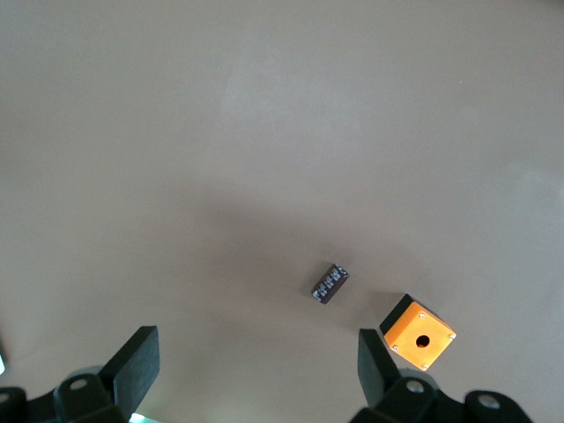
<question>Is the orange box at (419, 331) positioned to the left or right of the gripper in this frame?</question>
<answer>The orange box at (419, 331)? right.</answer>
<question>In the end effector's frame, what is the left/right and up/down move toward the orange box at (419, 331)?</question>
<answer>Move 0.218 m right and 0.160 m down.</answer>
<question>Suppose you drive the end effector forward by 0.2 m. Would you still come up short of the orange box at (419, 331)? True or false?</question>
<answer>true</answer>
